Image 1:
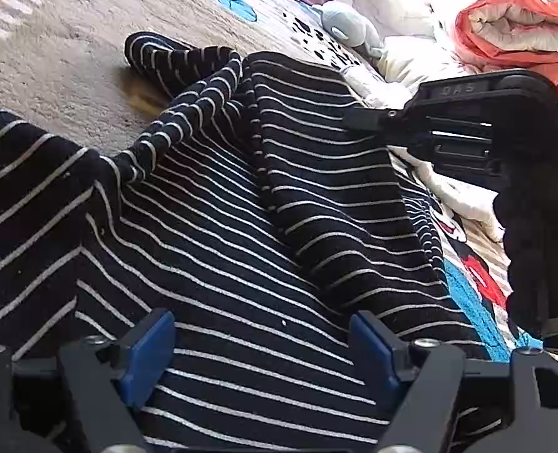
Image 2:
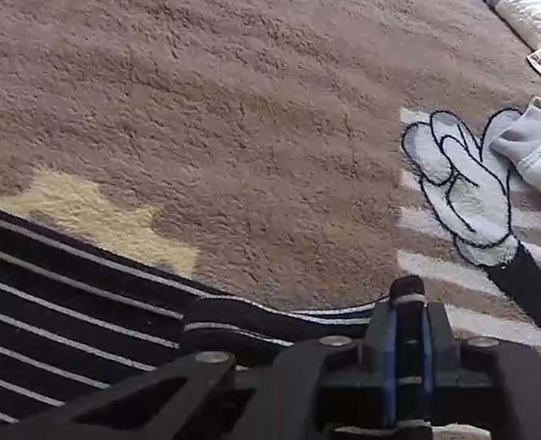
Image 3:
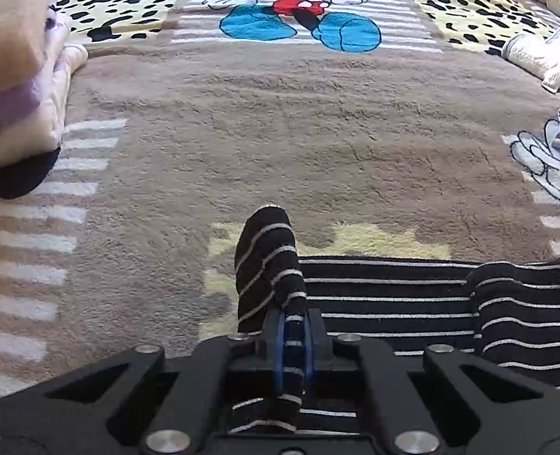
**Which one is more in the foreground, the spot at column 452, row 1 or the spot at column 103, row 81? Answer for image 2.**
spot at column 103, row 81

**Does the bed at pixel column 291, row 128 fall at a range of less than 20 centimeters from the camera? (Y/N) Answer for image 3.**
N

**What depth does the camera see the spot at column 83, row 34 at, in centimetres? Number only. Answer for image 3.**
42.8

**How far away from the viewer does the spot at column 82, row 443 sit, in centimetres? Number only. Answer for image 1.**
6.2

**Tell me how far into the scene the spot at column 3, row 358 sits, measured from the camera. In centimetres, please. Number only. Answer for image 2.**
15.8

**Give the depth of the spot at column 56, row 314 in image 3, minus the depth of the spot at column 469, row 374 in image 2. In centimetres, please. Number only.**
9.8

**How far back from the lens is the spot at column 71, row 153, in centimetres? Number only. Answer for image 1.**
13.9

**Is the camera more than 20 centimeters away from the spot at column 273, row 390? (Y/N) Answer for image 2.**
N

